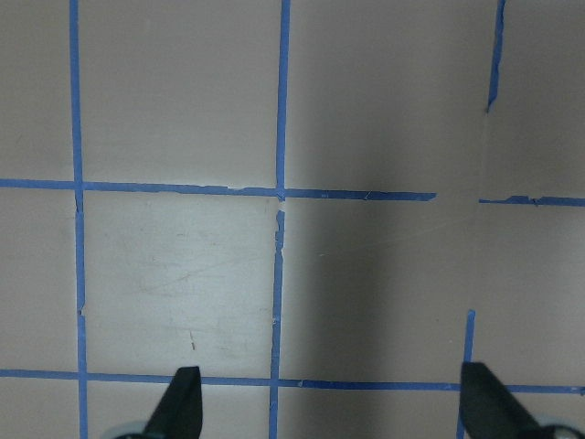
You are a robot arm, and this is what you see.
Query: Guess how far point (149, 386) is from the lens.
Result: ~534mm
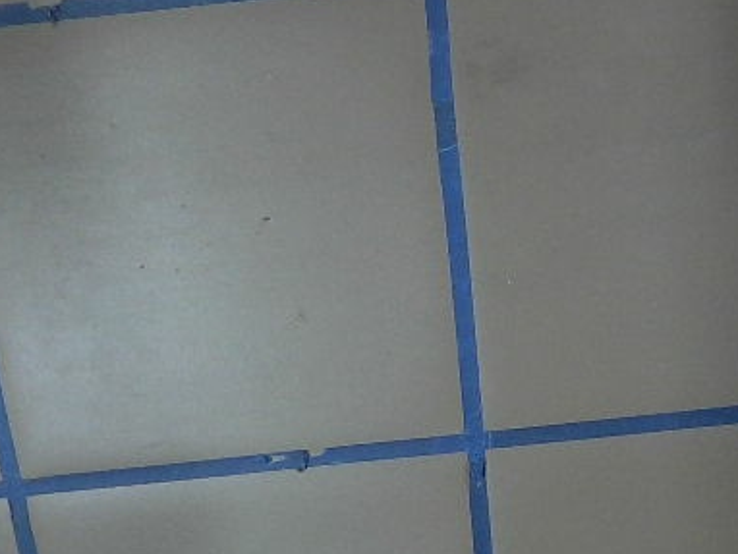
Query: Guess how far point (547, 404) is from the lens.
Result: ~469mm
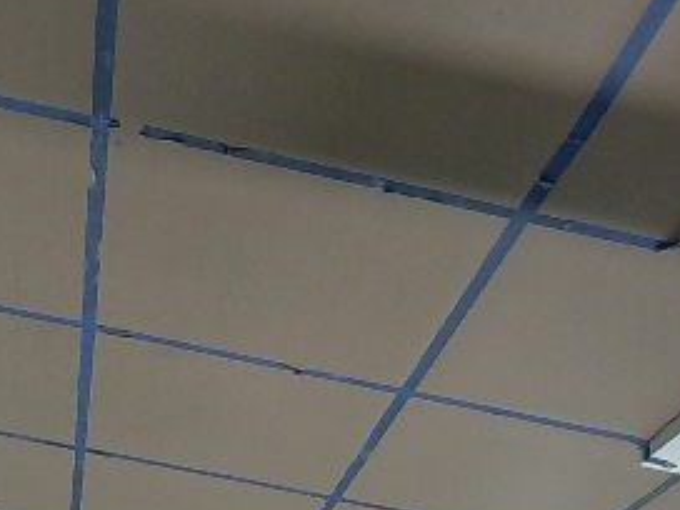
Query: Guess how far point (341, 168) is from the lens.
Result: ~646mm
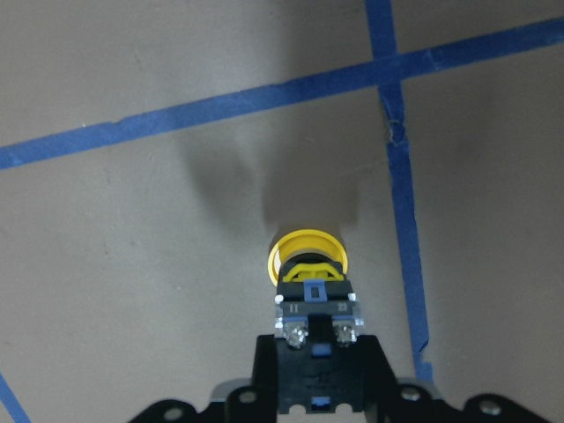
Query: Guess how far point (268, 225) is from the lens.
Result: ~198mm
